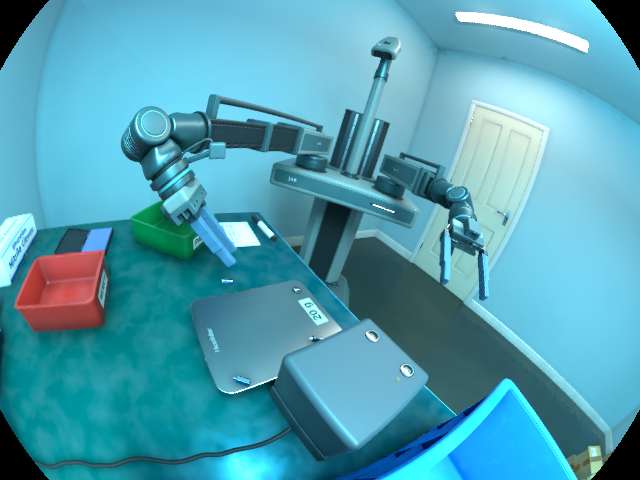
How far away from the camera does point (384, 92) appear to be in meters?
1.69

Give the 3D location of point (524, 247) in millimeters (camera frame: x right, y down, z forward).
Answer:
(1944, 71, 1427)

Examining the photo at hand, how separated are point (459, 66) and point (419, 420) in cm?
300.6

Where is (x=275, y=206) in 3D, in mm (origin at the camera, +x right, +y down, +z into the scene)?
(-360, -271, 1727)

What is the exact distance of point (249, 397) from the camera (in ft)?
0.71

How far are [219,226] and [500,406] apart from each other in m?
0.48

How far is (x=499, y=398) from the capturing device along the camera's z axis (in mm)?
121

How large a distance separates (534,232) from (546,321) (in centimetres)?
90.5

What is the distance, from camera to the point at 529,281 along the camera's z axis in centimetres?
138.2

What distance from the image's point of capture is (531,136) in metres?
1.20

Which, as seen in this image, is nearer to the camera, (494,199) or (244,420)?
(244,420)

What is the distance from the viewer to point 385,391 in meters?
0.16

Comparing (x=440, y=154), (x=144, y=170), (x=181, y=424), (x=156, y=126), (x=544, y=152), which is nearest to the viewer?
(x=181, y=424)

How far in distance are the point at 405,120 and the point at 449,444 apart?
2608 millimetres

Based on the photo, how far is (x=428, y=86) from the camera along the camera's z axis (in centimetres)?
194.8

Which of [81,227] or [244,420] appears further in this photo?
[81,227]

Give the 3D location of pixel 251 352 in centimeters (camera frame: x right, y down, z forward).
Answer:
(-9.3, 15.3, 26.1)

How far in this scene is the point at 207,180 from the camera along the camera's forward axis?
128.0 centimetres

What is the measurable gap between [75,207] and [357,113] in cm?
174.7

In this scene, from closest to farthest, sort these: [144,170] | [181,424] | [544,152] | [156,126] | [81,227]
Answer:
[181,424] → [156,126] → [144,170] → [81,227] → [544,152]

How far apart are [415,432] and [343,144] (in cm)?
102.8

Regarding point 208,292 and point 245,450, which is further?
point 208,292

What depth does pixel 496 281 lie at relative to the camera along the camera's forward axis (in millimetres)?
1672
